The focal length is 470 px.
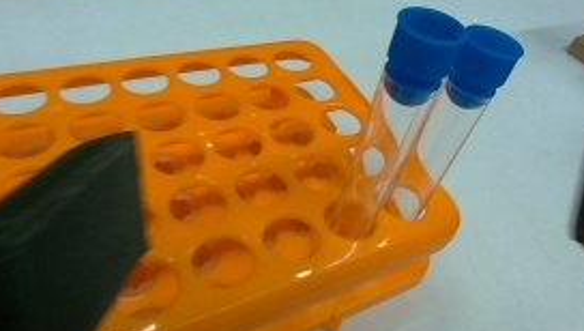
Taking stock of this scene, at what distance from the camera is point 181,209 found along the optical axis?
157 mm

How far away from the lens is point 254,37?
0.314 meters

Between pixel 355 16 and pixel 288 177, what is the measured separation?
0.234 m

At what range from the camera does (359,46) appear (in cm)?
33.0

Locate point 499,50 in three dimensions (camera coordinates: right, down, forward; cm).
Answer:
(5.4, -3.0, 11.7)

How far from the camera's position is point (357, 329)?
0.182 m

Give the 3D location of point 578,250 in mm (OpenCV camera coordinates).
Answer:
(144, 43, 228)

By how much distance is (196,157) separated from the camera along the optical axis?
170 mm

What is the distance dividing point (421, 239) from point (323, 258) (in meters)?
0.038

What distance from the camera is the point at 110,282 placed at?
0.078 m

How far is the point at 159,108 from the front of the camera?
0.182 metres

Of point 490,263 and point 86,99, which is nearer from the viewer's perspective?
point 86,99

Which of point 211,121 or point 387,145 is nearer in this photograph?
point 387,145

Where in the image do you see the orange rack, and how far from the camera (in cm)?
(183,157), 17.1 cm

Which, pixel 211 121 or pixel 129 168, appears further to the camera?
pixel 211 121

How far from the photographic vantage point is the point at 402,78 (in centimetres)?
10.9

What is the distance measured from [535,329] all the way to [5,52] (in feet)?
0.984

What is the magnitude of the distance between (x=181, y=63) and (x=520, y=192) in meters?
0.190
